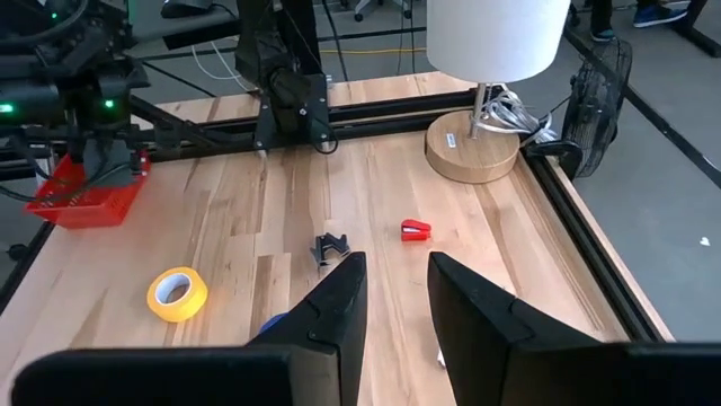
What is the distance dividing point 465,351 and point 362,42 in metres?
3.143

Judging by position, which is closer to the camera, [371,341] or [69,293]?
[371,341]

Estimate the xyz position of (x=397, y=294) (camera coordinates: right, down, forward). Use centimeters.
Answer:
(3.7, 11.0, 44.2)

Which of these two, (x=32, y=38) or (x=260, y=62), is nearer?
(x=32, y=38)

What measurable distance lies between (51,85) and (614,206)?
1.917m

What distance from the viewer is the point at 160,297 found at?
1.448 feet

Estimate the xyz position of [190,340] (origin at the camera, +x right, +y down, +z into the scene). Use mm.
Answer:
(-204, 158, 422)

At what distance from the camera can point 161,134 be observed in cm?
53.2

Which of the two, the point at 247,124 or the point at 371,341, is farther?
the point at 247,124

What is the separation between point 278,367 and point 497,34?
0.433 meters

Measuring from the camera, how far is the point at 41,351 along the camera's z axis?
1.388 ft

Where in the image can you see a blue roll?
(270, 323)

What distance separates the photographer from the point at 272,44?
0.529 metres

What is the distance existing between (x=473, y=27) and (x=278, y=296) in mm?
381

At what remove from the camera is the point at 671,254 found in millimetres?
1450

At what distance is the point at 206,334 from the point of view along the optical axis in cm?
42.5

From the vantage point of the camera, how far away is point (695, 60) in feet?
7.880

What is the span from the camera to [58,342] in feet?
1.408
